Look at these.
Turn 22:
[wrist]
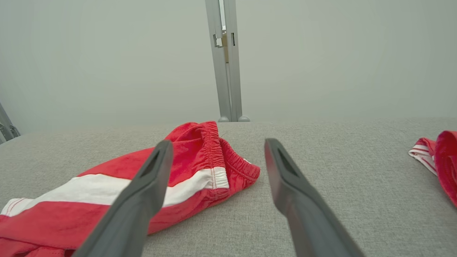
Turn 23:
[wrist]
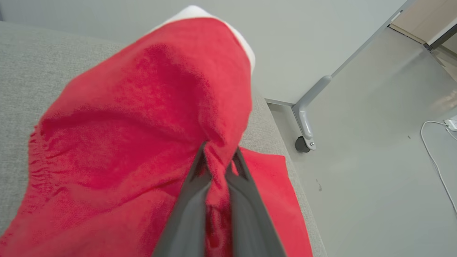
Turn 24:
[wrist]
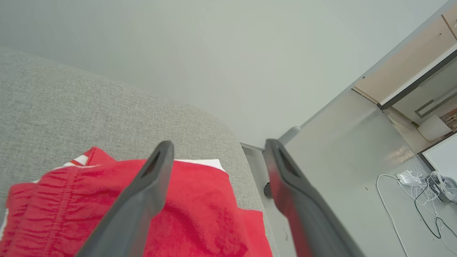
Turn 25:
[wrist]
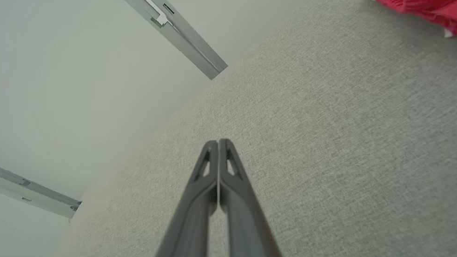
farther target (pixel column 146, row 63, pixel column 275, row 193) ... Pixel column 146, row 63
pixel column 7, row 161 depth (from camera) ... 36 inches
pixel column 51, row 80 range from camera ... 28 inches
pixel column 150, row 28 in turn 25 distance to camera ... 25 inches
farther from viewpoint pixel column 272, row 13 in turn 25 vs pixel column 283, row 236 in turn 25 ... Pixel column 272, row 13 in turn 25
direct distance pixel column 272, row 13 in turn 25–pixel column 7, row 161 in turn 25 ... 48 inches
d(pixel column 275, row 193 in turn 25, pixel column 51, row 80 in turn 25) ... 33 inches
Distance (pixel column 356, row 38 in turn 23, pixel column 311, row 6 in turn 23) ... 7 inches
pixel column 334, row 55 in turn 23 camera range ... 29 inches
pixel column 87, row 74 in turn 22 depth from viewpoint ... 31 inches
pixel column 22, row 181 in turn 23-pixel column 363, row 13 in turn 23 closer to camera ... Pixel column 22, row 181 in turn 23
